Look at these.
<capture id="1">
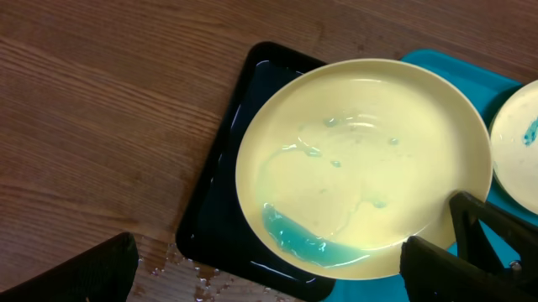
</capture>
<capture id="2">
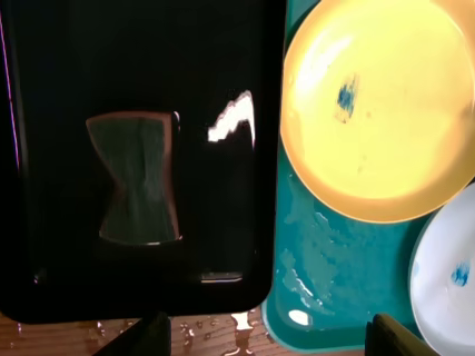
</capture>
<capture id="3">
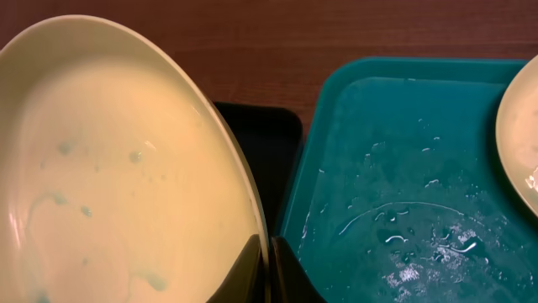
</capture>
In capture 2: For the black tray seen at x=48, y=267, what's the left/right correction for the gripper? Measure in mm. Laterally, the black tray seen at x=48, y=267 lies away from the gripper tips by 167mm left.
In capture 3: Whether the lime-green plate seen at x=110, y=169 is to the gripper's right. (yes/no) no
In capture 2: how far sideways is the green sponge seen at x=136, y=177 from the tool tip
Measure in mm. The lateral move that lines the hand up with the green sponge seen at x=136, y=177 is 91mm left.
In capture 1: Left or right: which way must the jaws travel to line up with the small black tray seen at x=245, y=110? For alignment with the small black tray seen at x=245, y=110, the direction of travel is left.
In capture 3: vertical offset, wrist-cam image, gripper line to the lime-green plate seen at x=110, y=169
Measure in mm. The up/down offset of the lime-green plate seen at x=110, y=169 from the tool axis, in the gripper's own frame, is 10mm up.
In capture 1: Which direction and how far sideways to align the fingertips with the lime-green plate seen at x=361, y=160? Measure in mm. Compared with the fingertips, the lime-green plate seen at x=361, y=160 sits off to the side by 72mm right.
